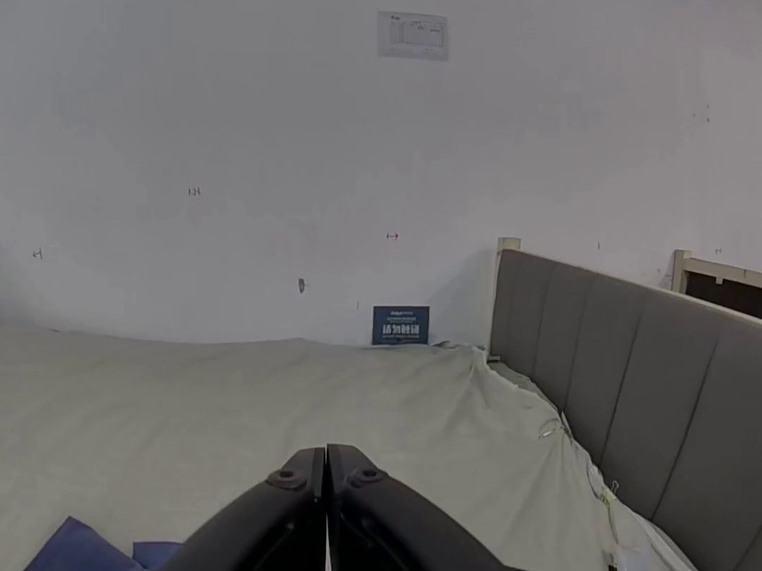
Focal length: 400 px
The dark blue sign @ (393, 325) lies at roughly 1.247 meters from the camera.
